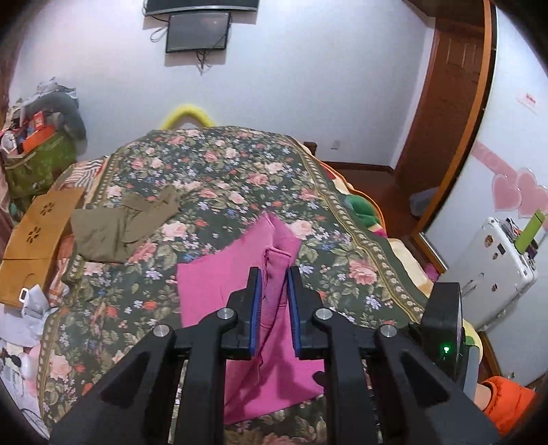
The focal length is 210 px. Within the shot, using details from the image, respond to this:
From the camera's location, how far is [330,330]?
68 millimetres

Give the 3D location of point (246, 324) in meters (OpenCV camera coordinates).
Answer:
(-0.012, 0.041, 0.076)

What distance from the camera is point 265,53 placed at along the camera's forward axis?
1125mm

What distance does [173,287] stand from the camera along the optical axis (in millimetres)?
284

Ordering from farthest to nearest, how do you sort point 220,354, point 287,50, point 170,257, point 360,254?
point 287,50 > point 360,254 > point 170,257 > point 220,354

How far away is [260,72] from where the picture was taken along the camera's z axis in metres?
1.220

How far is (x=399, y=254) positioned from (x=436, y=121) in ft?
6.568

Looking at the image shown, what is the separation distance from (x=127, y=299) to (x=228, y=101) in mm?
1450

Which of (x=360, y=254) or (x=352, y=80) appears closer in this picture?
(x=360, y=254)

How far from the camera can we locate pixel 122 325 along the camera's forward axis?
0.205m

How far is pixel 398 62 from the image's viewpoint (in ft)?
4.305

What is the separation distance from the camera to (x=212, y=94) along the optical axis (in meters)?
1.242

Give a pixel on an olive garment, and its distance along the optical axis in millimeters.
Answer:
(119,229), 424 millimeters

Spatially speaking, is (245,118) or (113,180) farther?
(245,118)

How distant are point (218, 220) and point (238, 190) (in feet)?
0.453

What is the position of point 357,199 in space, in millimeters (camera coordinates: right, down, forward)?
(219, -56, 532)

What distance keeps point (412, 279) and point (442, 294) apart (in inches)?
9.96

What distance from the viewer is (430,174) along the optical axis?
1.664 meters
